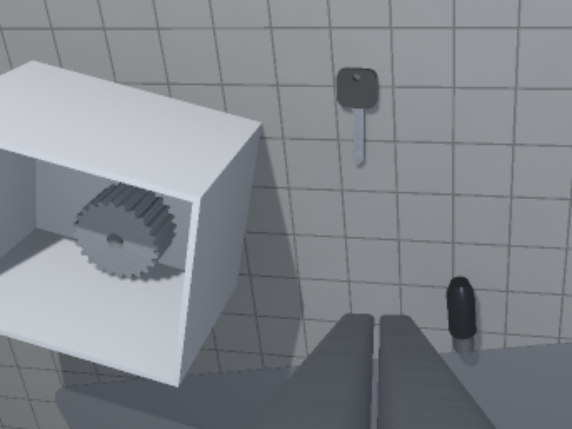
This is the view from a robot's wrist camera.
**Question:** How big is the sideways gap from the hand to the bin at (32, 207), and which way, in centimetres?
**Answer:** 20.3cm to the left

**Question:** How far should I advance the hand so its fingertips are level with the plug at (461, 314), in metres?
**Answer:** Approximately 0.170m

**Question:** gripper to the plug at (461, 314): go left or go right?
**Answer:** Right

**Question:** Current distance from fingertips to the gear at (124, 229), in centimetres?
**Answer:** Approximately 25.2cm

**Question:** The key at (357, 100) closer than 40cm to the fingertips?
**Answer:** Yes

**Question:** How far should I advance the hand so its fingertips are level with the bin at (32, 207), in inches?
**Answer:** Approximately 8.4in

